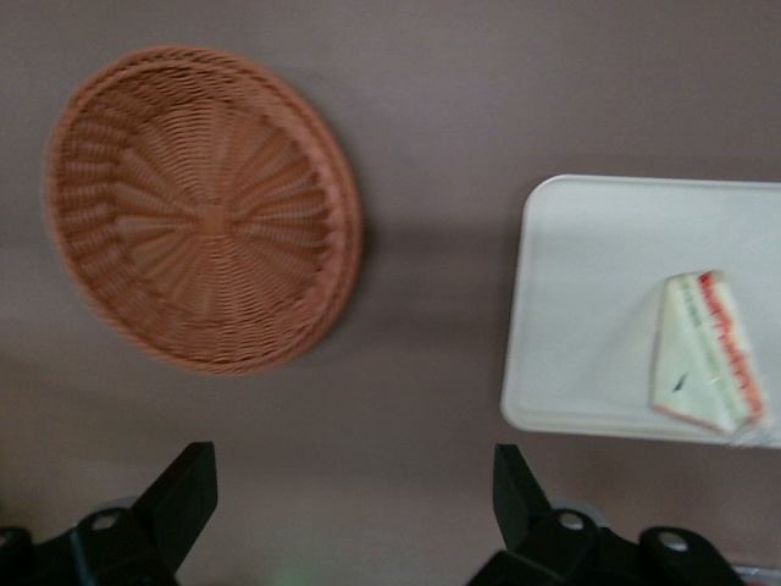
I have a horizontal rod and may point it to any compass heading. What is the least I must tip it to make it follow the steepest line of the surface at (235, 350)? 58°.
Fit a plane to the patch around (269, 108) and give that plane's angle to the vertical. 30°.
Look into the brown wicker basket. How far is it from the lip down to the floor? 1.7 in.
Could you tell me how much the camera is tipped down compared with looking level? 71°.
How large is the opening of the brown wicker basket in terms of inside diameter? 10.8 in.
